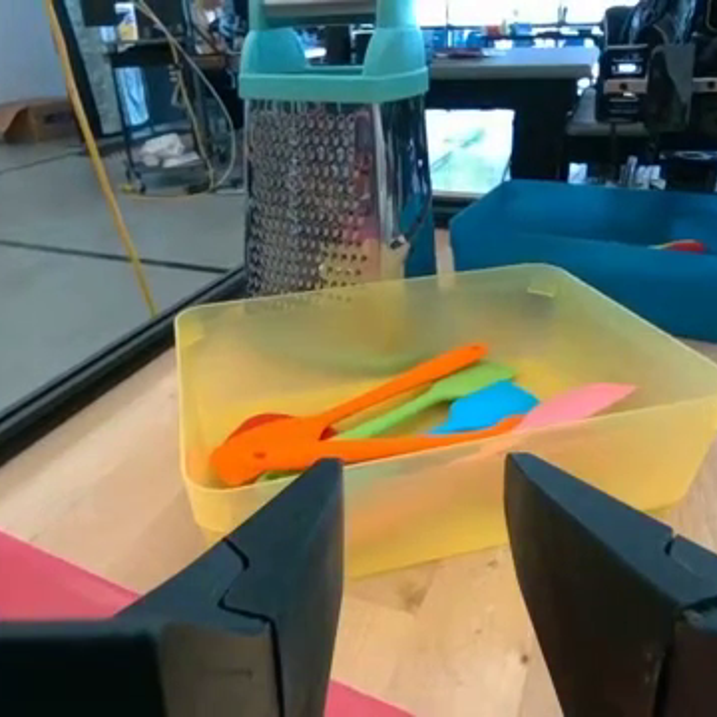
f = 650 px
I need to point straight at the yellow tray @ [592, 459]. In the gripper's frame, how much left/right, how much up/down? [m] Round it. Right: 0.09 m, then down: 0.08 m.
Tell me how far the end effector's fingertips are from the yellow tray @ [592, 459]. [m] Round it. 0.20 m.
